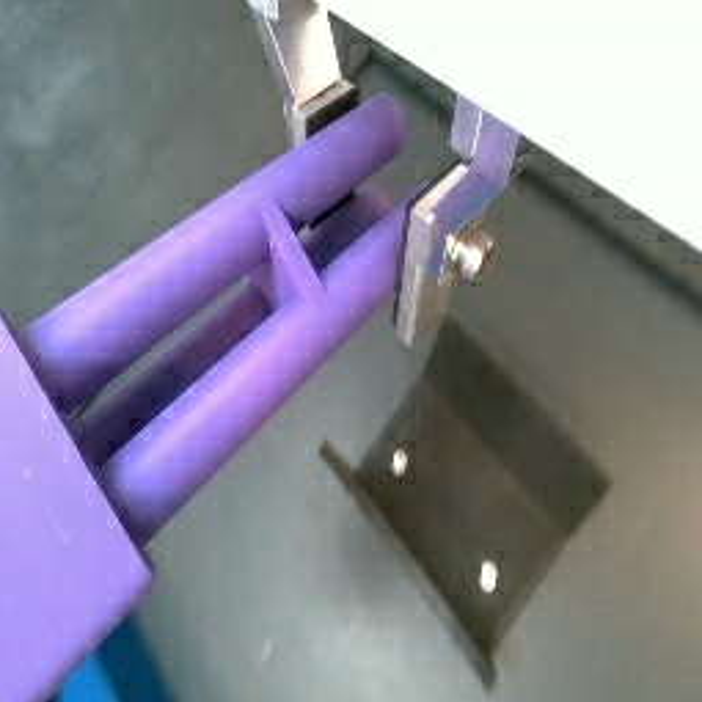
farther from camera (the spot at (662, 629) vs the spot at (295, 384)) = The spot at (662, 629)
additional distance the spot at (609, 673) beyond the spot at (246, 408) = 5.5 inches
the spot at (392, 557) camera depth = 11.3 inches
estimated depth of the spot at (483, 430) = 11.2 inches
